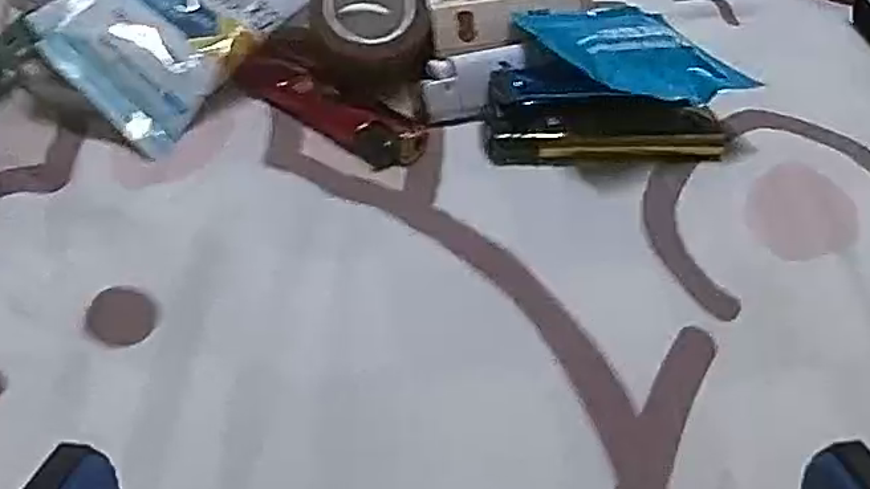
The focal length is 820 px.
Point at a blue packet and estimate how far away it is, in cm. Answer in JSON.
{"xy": [620, 48], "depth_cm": 25.3}
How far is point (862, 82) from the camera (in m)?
0.31
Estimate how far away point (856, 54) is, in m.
0.32
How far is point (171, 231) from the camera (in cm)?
21.9
